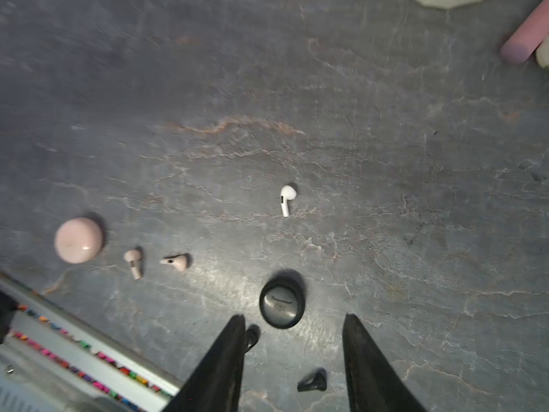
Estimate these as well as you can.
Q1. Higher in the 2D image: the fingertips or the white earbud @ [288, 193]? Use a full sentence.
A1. In the 2D image, the white earbud @ [288, 193] appears higher than the fingertips.

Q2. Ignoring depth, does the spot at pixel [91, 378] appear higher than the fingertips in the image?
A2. No.

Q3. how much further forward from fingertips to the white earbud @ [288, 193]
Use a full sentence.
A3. The remaining forward travel before the fingers are even with the white earbud @ [288, 193] is 0.172 meters.

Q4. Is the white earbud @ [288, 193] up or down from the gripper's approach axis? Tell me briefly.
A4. Go down.

